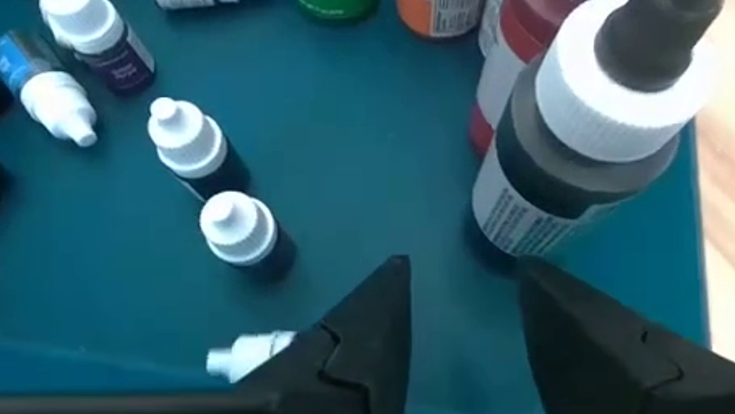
For the log: distance between the spot at pixel (231, 44) and the dark bottle at (593, 133)?
[a] 31.0 cm [b] 15.5 cm [c] 7.8 cm
=> b
Depth to the dark bottle at (593, 133), please.
[a] 6.2 cm [b] 8.7 cm
=> b
Give me the depth of the spot at pixel (315, 23).
[a] 20.6 cm [b] 29.4 cm
=> a
Roughly how much farther back than the spot at pixel (515, 296) is the spot at pixel (231, 44)?
[a] 6.2 cm [b] 3.8 cm
=> b
